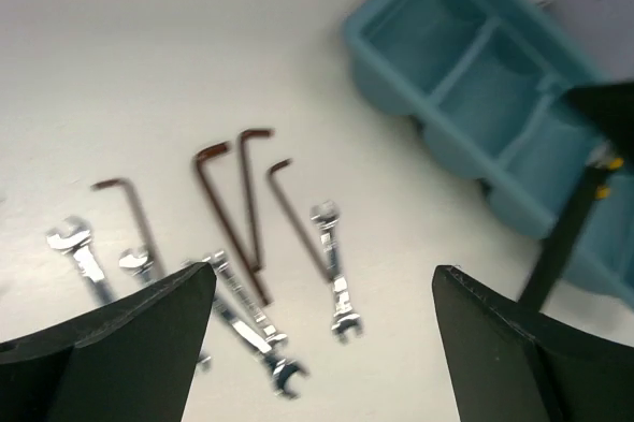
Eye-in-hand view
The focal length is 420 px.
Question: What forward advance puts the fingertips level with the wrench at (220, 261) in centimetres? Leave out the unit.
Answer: 15.7

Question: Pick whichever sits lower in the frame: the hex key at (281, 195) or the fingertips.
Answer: the fingertips

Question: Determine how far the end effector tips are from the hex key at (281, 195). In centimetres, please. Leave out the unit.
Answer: 32.4

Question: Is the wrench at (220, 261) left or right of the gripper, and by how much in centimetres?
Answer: 11.5 left

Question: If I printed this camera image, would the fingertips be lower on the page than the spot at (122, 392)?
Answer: no

